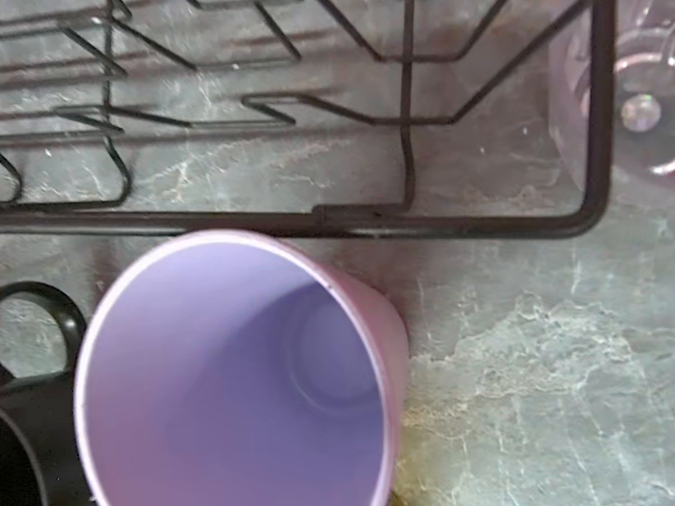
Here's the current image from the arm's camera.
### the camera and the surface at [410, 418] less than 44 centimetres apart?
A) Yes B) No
A

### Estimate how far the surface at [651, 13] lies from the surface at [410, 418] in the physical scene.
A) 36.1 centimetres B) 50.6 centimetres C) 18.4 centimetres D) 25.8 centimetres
C

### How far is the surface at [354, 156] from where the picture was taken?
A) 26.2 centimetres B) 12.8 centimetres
A

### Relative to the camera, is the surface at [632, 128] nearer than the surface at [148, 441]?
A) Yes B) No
B

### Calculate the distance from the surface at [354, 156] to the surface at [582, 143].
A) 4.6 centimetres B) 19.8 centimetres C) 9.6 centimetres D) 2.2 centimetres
C

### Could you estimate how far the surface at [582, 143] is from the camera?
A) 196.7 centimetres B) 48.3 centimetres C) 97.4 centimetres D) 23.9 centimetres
D

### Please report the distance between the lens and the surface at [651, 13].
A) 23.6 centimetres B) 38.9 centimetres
A

